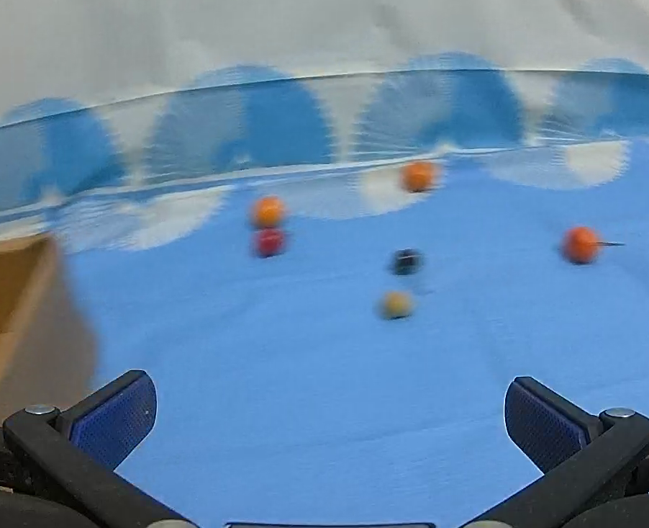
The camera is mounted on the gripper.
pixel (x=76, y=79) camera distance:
67.0 cm
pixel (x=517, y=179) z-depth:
69.0 cm
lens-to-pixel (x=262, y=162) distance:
74.9 cm
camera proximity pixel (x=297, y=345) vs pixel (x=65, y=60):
pixel (x=297, y=345)
